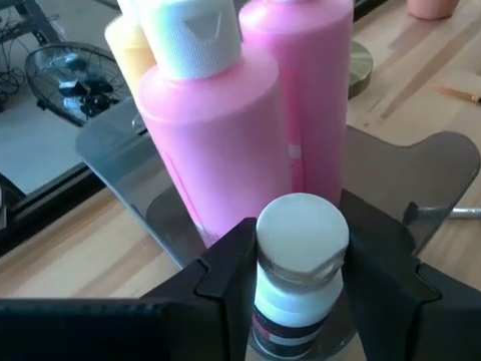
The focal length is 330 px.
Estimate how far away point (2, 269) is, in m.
0.236
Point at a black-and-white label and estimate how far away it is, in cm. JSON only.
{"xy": [286, 341], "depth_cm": 12.3}
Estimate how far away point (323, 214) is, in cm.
9.6
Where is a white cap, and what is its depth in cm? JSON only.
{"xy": [190, 26], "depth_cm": 8.5}
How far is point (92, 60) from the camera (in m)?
1.257
